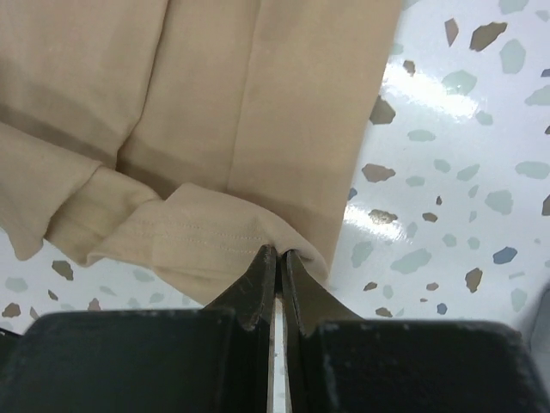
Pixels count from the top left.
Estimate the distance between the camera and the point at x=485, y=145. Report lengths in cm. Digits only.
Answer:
20.7
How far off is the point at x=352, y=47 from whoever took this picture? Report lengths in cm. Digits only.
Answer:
18.0
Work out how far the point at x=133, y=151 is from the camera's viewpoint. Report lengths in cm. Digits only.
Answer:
21.5
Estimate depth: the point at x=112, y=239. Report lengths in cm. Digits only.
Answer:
18.0
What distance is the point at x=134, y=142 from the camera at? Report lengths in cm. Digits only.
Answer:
21.2
